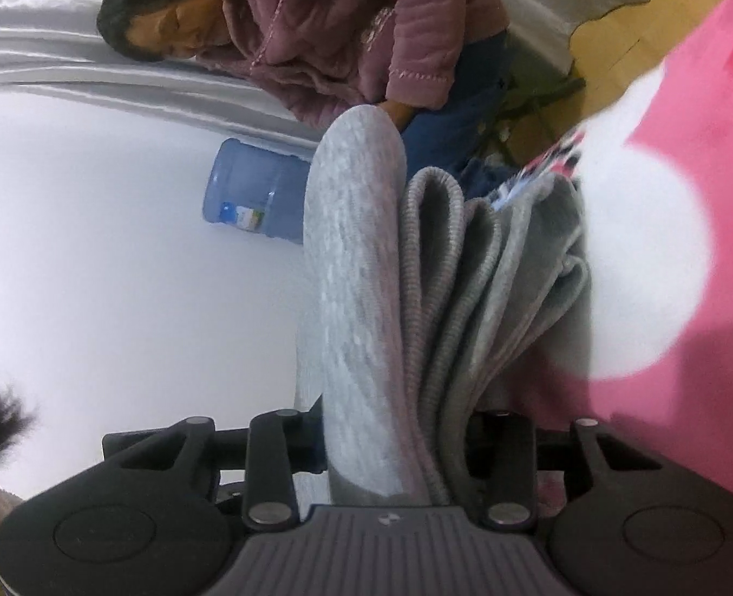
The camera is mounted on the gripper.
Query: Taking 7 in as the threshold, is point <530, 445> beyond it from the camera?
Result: No
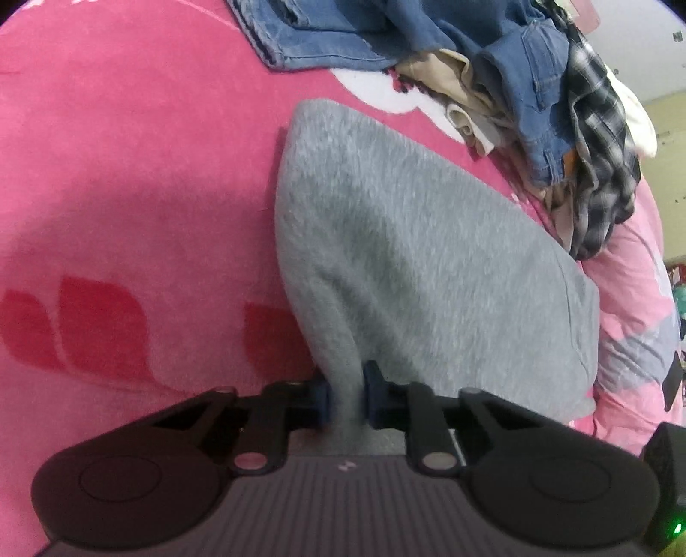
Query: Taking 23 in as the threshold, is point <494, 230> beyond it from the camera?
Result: No
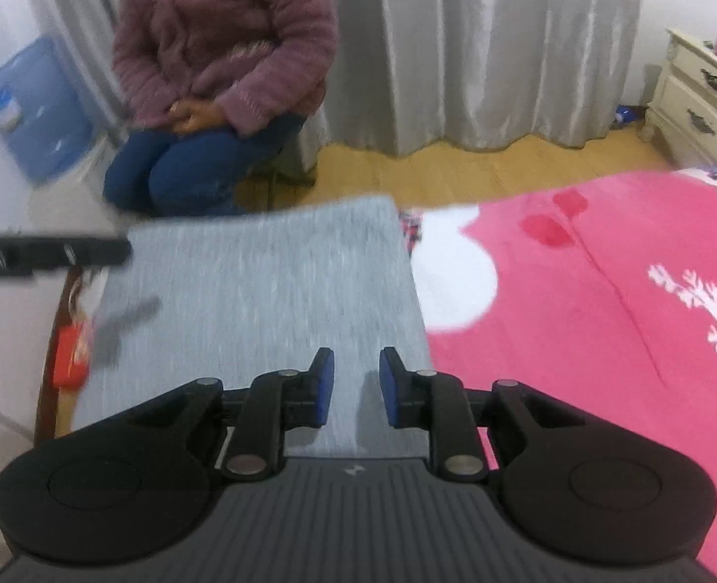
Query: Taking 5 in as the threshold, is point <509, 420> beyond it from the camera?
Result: No
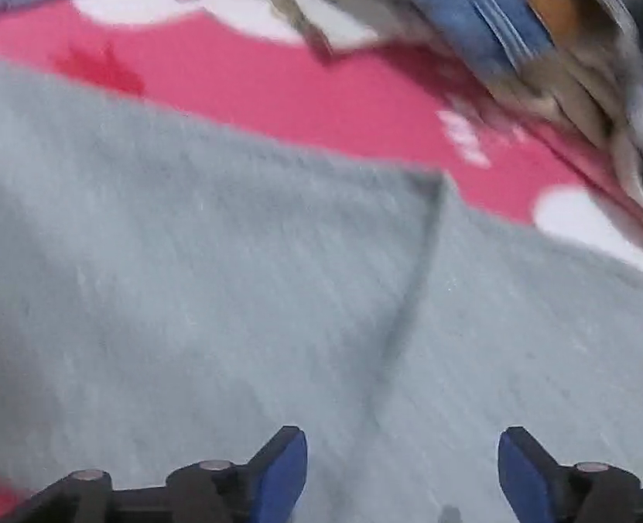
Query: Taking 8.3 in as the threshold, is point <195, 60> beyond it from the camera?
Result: Yes
